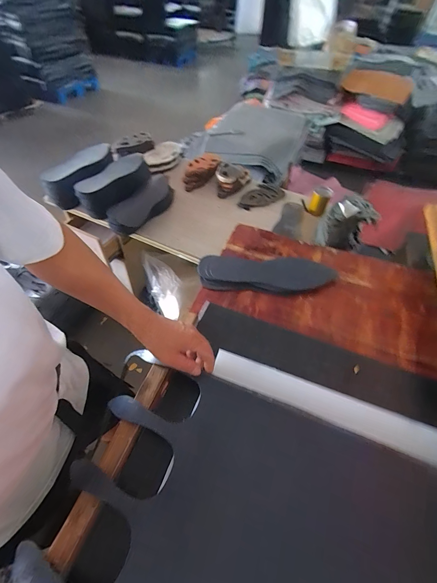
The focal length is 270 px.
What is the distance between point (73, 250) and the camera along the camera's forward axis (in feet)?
1.303

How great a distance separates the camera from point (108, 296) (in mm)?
414

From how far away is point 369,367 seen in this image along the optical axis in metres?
0.544

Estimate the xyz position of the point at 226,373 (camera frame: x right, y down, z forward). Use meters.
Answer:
(0.015, 0.151, 0.501)

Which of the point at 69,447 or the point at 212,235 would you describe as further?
the point at 212,235

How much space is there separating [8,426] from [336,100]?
2.752m

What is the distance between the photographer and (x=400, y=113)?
205.0 centimetres

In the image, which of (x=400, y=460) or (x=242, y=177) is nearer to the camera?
(x=400, y=460)

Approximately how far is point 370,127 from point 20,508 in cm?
287.3

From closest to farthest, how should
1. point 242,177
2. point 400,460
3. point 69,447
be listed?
point 400,460
point 69,447
point 242,177

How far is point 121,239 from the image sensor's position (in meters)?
1.149

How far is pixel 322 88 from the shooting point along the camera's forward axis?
2.178m

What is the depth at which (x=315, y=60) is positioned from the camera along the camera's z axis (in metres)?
2.140

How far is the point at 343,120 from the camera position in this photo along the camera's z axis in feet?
7.314

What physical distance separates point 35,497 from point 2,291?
0.419m

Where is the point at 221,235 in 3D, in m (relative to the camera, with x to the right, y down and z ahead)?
(0.010, -0.206, 0.997)

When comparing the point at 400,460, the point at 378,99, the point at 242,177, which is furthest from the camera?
the point at 378,99

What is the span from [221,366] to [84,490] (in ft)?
0.892

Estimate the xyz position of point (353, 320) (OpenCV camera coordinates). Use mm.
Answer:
(311, 68, 626)

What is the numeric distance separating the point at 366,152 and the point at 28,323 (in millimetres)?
2814

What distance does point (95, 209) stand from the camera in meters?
1.026

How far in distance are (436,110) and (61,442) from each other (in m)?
2.829

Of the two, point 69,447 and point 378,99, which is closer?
point 69,447
